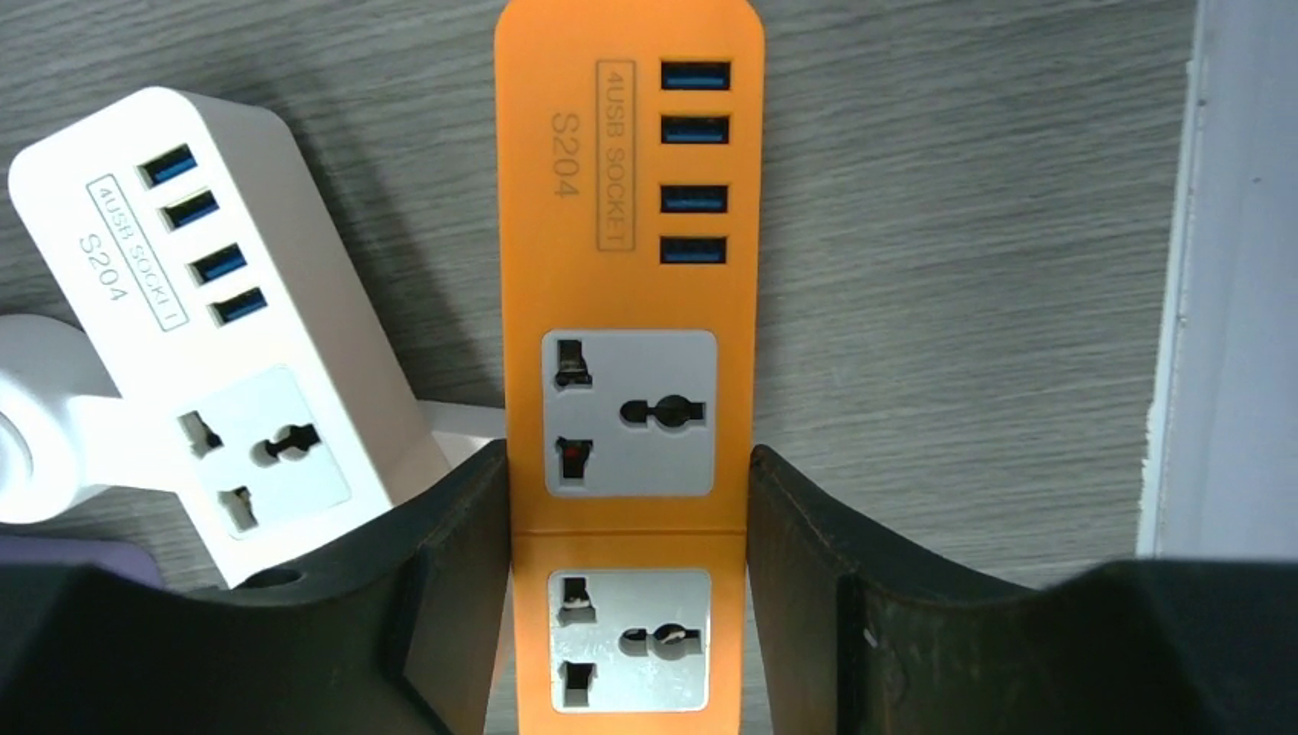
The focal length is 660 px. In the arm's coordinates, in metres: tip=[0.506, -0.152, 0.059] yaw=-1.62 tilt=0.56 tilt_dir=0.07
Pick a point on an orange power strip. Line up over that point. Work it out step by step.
Orange power strip: pixel (628, 75)
Where the gripper would land: (627, 455)
Gap right in the picture ≈ 0.001 m
Gap up in the picture ≈ 0.078 m
Picture right, in the arm's axes = (cos(yaw), sin(yaw)) = (cos(-1.62), sin(-1.62)) = (-0.049, -0.999)
Picture up, in the arm's axes = (-sin(yaw), cos(yaw)) = (0.999, -0.049)
Move = gap right · picture right + gap up · picture up = 0.001 · (-0.049, -0.999) + 0.078 · (0.999, -0.049) = (0.078, -0.005) m
New position = tip + move = (0.506, -0.152) + (0.078, -0.005) = (0.584, -0.157) m
Distance to move = √(0.078² + (-0.005)²) = 0.078 m
Lined up to begin with (within 0.02 m)? 0.078 ≥ 0.02, so no
